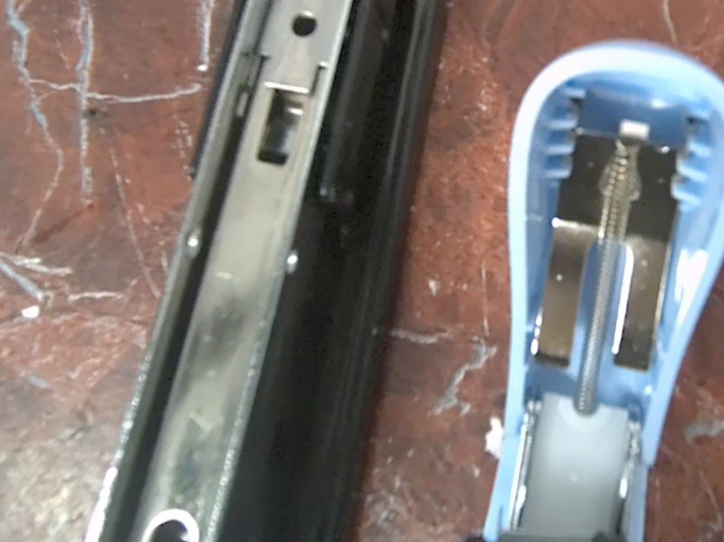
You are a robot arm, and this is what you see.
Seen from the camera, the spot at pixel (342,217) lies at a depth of 0.12m.
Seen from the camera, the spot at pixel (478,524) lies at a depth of 0.13m.
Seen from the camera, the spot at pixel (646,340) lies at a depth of 0.10m.
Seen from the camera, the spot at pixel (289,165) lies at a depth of 0.11m.
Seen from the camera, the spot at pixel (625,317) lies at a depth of 0.10m.
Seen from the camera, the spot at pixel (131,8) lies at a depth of 0.15m.
